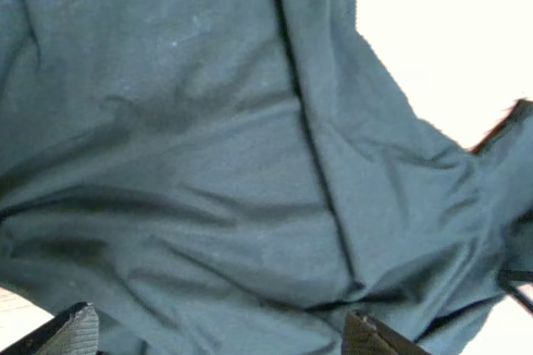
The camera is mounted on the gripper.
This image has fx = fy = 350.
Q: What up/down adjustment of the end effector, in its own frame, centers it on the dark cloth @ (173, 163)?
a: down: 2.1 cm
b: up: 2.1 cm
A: a
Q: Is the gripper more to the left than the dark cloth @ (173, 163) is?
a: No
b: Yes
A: a
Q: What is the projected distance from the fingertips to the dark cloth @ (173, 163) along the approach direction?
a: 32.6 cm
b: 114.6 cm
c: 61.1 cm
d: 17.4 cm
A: d
